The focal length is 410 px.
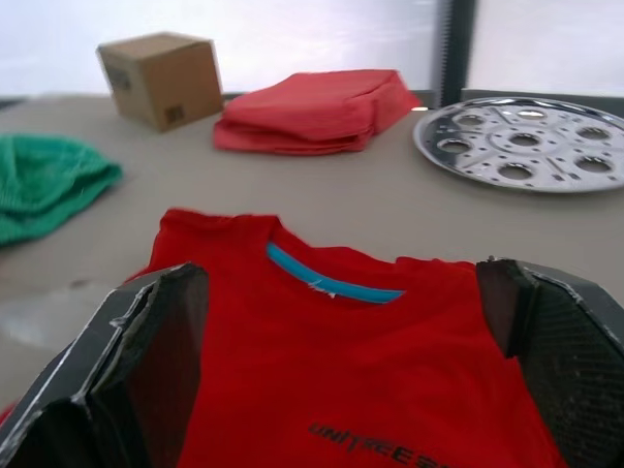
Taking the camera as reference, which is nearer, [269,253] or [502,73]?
[269,253]

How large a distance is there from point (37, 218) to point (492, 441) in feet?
1.229

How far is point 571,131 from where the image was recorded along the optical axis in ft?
1.262

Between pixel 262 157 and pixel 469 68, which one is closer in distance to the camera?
pixel 262 157

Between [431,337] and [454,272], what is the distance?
1.81 inches

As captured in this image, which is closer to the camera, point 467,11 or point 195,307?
point 195,307

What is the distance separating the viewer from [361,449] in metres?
0.173

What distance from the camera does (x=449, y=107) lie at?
17.89 inches

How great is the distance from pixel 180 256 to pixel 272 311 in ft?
0.258

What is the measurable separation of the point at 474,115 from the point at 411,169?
13.2 centimetres

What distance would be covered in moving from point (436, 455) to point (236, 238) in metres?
0.175

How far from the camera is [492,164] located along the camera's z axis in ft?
1.139

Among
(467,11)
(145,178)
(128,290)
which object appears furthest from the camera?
(467,11)

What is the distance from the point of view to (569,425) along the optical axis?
7.1cm

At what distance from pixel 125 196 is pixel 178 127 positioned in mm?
161

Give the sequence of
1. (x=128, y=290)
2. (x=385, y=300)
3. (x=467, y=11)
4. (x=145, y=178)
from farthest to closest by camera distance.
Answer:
(x=467, y=11), (x=145, y=178), (x=385, y=300), (x=128, y=290)

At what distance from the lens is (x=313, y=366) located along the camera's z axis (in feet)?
0.680

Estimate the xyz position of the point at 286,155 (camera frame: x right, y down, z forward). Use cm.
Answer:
(-2.7, -8.1, 41.6)

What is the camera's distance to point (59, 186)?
0.363 metres

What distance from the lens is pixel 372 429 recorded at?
7.04 inches

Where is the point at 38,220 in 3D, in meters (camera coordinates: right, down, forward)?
(-0.238, -0.012, 0.342)

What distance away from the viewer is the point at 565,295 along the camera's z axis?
71 mm

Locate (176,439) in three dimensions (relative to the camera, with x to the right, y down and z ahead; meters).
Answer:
(-0.025, 0.038, 0.074)
